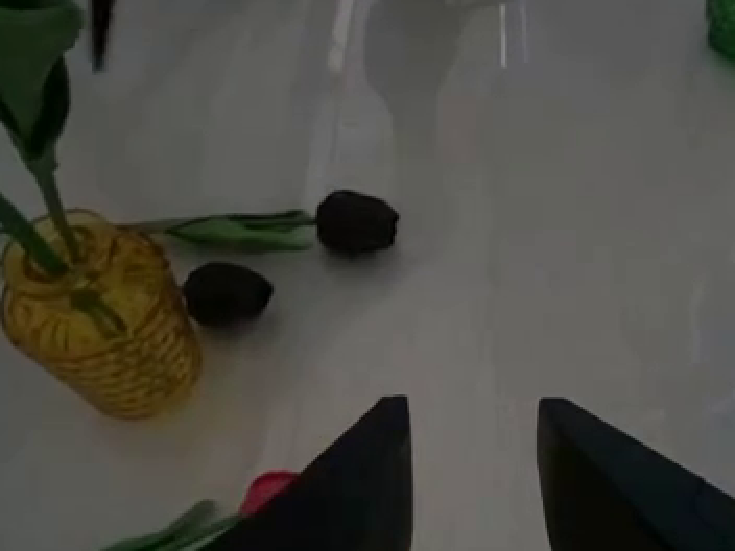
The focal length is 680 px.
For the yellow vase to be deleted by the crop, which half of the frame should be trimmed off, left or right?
left
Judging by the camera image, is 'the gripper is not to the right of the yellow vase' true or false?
false
